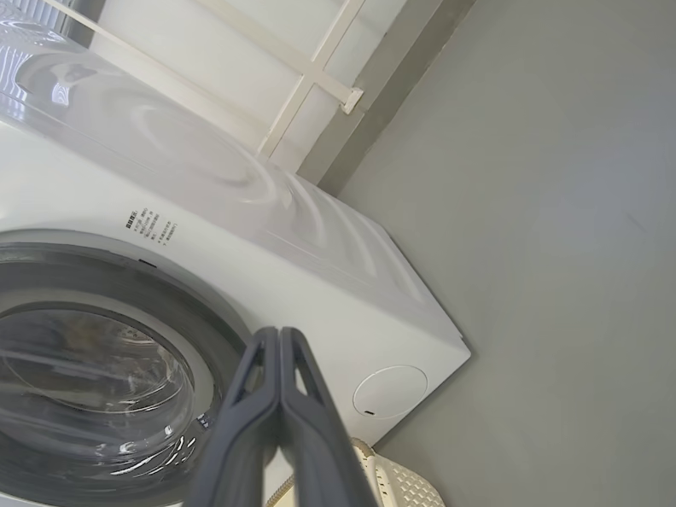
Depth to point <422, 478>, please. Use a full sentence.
The distance from the camera to point <422, 478> is 20.1 inches.

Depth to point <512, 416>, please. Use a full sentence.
The distance from the camera to point <512, 416> is 19.9 inches.

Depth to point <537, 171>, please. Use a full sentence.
The distance from the camera to point <537, 171> is 25.3 inches.

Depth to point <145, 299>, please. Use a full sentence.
The distance from the camera to point <145, 299> is 15.5 inches.

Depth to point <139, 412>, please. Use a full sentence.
The distance from the camera to point <139, 412> is 21.6 inches.

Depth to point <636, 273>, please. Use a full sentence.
The distance from the camera to point <636, 273> is 18.5 inches.

